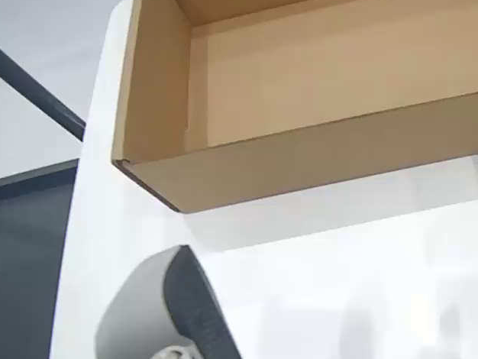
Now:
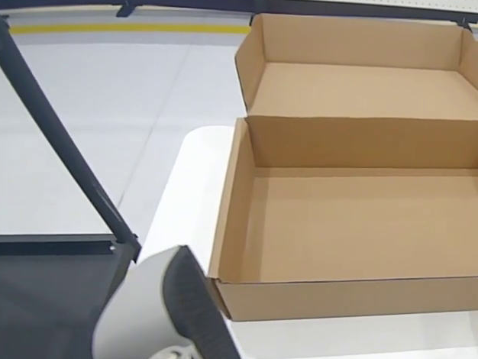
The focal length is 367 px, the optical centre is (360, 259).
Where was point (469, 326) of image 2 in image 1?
[473, 174]
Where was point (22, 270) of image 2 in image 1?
[25, 209]
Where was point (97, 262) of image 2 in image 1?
hidden
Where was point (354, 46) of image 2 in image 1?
out of view
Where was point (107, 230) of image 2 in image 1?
hidden
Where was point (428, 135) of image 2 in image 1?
out of view
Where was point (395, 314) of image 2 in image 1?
[374, 173]
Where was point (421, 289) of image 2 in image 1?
[393, 130]
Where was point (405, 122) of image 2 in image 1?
out of view
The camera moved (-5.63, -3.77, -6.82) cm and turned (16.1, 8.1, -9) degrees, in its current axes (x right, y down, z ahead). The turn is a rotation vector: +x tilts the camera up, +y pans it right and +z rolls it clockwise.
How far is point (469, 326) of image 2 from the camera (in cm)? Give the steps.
Same point in image 1: (473, 174)
Lens distortion: small
Without the rotation = (473, 174) rotated by (-16.1, -8.1, 9) degrees = (420, 293)
Disparity in x = 420 - 469 = -49 px
Pixels from centre = 420 - 360 = 60 px
Depth = (focal length * move right - pixels from centre * move ahead) / disparity = (367 * (-5.63) - 60 * (-6.82)) / (-49) = (-2066.21 - (-409.2)) / (-49) = -1657.01 / (-49) = 33.8 cm
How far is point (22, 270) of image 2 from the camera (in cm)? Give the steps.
Same point in image 1: (25, 209)
Lens distortion: too large to triangulate
Estimated depth: about 54.2 cm
